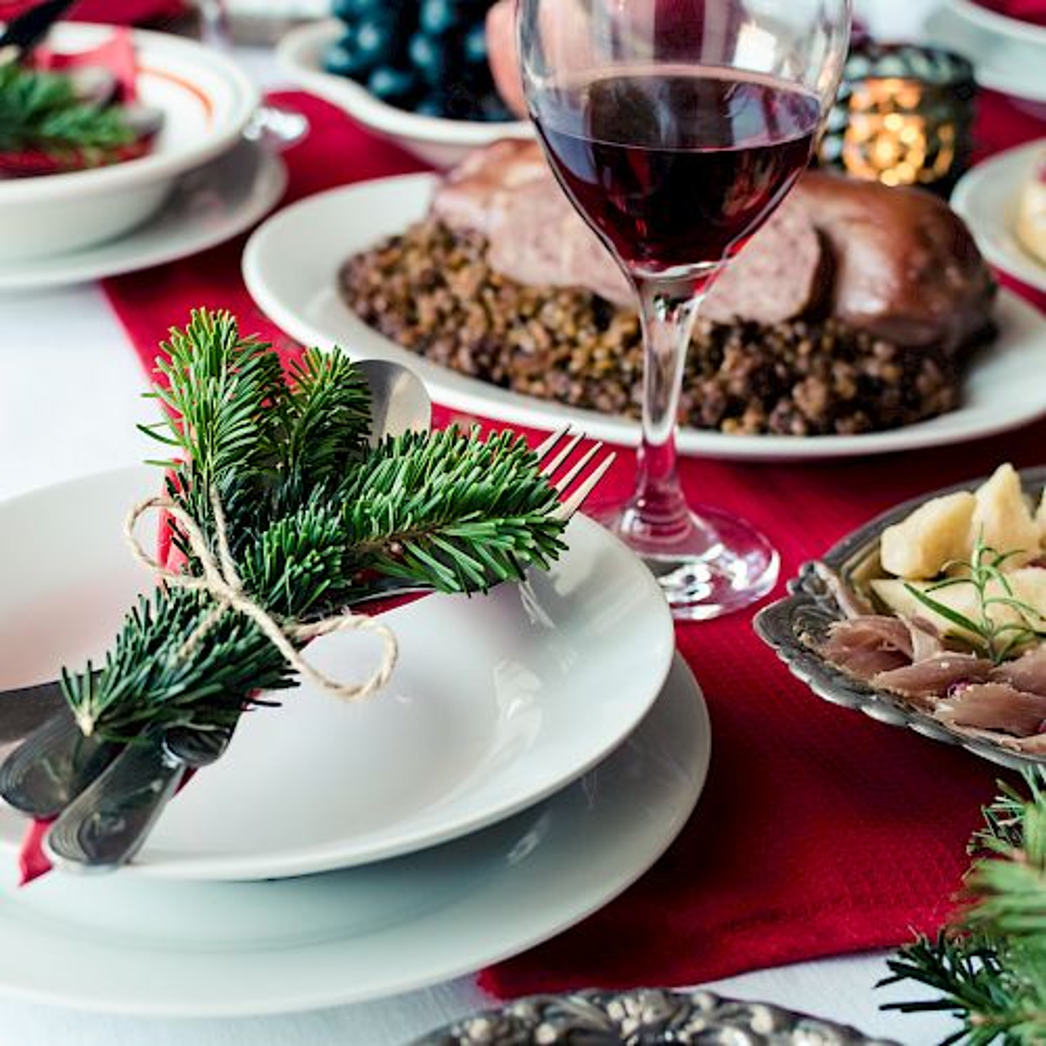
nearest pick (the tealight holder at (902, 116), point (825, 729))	point (825, 729)
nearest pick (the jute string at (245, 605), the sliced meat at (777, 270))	jute string
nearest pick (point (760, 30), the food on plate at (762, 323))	point (760, 30)
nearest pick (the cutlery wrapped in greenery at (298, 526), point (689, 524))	cutlery wrapped in greenery at (298, 526)
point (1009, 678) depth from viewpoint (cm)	78.4
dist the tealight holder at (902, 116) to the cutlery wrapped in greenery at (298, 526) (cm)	55.5
